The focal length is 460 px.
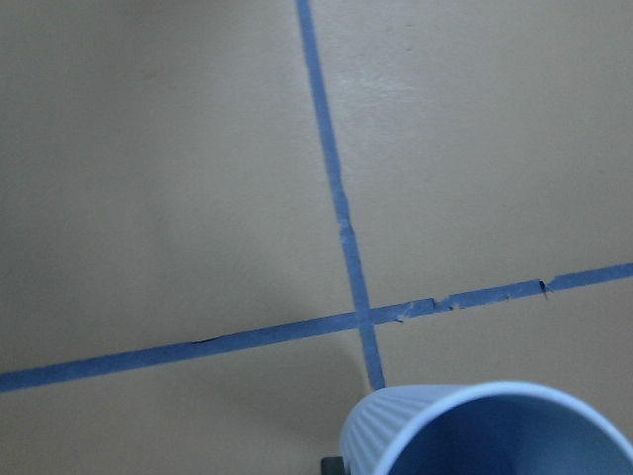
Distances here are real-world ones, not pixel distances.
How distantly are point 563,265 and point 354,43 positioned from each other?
0.702 feet

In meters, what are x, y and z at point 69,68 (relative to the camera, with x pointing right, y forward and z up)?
(-0.157, 0.291, 0.109)

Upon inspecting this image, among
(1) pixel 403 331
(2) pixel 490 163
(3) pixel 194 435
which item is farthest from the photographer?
(2) pixel 490 163

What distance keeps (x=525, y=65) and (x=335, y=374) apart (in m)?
0.272

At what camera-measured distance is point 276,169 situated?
29.8cm

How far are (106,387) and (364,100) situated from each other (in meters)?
0.242

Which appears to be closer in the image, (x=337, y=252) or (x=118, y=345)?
(x=118, y=345)

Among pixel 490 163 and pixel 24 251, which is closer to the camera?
pixel 24 251

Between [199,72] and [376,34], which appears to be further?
[376,34]

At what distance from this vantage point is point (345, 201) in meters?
0.301

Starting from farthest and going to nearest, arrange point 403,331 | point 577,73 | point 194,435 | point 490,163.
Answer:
point 577,73 → point 490,163 → point 403,331 → point 194,435

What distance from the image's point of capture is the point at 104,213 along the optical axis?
0.274 m

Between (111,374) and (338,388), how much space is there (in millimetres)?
128

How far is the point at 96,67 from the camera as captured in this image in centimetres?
29.4

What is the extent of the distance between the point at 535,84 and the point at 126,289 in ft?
1.062

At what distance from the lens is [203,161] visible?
29.2cm

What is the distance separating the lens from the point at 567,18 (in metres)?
0.371

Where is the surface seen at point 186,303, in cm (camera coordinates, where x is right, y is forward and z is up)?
(-7.6, 26.9, -3.7)

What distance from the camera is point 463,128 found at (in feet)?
1.079

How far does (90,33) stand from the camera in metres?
0.299

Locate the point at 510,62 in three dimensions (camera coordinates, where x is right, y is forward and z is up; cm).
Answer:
(14.8, 35.0, 13.5)

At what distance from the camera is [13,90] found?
282 mm

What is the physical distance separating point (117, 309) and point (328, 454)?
0.146m
